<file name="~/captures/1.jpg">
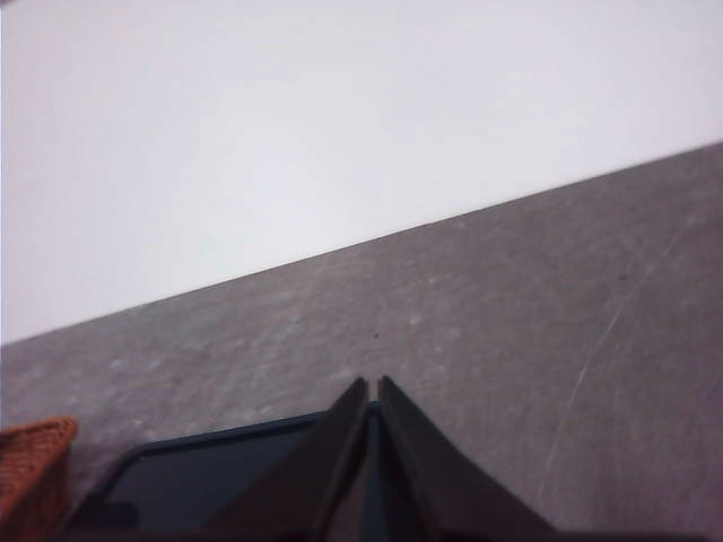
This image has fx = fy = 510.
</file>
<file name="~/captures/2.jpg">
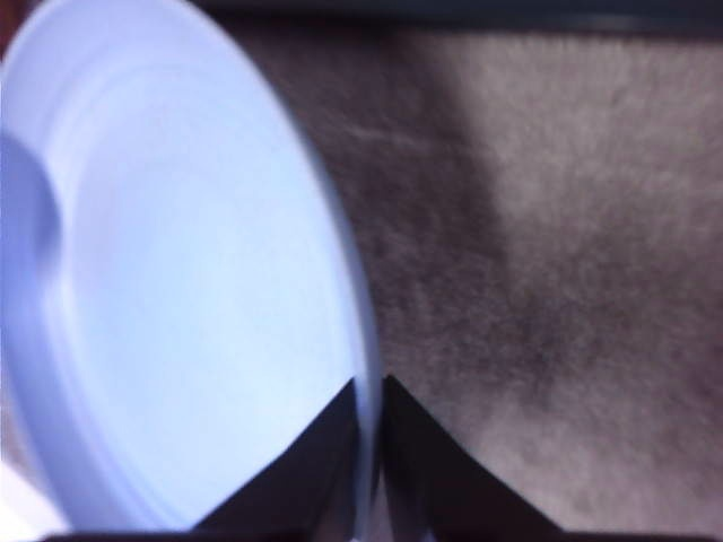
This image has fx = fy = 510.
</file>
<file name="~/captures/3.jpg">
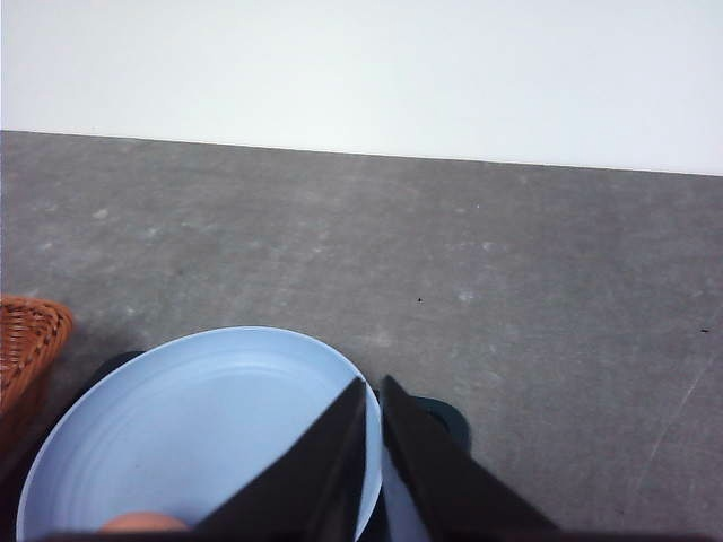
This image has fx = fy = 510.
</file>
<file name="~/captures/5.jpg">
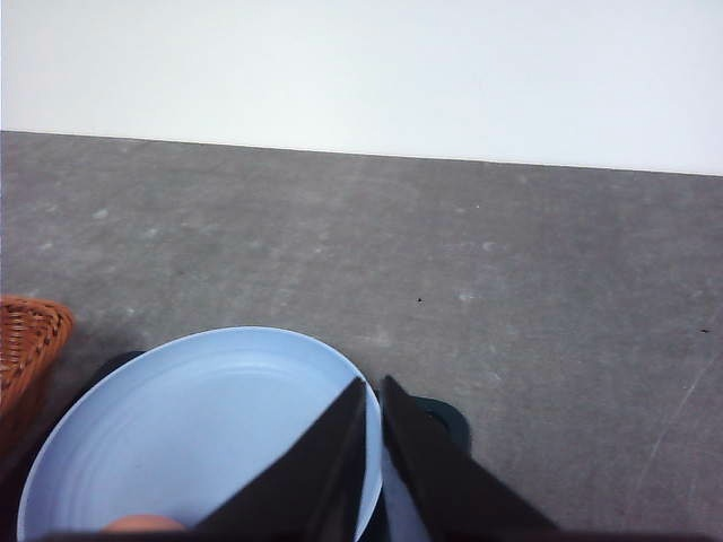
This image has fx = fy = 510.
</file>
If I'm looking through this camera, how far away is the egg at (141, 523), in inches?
9.8

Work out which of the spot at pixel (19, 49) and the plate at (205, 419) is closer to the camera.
plate at (205, 419)

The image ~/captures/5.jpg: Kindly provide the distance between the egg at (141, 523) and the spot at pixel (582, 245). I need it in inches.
17.2

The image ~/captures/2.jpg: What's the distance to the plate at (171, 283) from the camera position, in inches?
6.9

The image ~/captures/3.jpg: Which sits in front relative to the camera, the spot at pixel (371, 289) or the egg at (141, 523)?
egg at (141, 523)

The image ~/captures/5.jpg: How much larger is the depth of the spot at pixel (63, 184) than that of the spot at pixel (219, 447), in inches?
12.5

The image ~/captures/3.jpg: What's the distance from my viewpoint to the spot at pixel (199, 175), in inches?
25.7

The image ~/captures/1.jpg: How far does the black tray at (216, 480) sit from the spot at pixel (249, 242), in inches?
19.1

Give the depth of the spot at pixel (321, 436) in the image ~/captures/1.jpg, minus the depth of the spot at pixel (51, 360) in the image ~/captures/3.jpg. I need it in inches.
-9.2

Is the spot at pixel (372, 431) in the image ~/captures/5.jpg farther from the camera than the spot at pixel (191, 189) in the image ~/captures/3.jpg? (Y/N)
N

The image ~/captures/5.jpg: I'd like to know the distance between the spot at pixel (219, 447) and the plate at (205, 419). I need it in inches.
1.0

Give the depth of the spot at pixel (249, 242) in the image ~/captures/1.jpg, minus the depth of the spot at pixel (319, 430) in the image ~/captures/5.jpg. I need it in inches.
28.0

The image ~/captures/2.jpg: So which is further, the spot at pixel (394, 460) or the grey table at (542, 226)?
grey table at (542, 226)

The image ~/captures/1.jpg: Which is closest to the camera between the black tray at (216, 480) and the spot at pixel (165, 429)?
black tray at (216, 480)

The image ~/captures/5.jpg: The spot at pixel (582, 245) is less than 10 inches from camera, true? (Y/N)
N

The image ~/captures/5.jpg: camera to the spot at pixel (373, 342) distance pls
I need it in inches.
16.0

